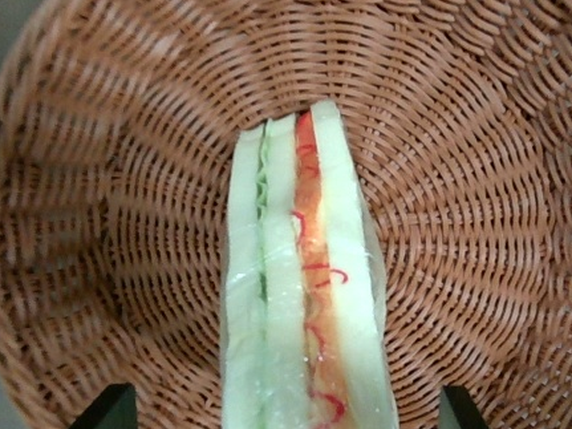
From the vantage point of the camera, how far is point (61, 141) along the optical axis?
9.12 inches

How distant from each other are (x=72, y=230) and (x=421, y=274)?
0.164 metres

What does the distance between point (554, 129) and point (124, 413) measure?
0.678ft

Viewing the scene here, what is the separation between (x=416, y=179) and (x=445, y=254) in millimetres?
38

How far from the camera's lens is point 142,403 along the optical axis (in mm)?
251

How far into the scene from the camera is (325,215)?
18.4cm

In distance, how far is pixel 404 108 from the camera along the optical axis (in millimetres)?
235

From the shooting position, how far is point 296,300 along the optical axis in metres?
0.168

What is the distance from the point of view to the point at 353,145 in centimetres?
23.9

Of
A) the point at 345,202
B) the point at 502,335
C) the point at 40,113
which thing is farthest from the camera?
the point at 502,335

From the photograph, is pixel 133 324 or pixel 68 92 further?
pixel 133 324

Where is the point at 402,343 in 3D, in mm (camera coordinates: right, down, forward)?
(57, 63, 247)

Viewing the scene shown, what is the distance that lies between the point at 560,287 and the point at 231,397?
6.52 inches

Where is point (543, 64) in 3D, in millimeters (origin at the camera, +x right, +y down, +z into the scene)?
(110, -64, 212)

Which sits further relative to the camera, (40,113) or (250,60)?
(250,60)

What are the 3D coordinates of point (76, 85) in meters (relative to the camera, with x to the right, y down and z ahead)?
(-0.087, -0.054, 0.225)

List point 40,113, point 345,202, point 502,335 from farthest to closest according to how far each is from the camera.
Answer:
point 502,335
point 40,113
point 345,202

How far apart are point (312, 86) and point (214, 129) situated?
50 millimetres

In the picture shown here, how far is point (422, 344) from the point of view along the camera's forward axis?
0.244m

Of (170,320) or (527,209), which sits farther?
(170,320)

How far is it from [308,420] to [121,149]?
0.538 feet

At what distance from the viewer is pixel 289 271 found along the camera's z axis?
0.574 feet

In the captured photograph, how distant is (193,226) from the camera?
251 millimetres
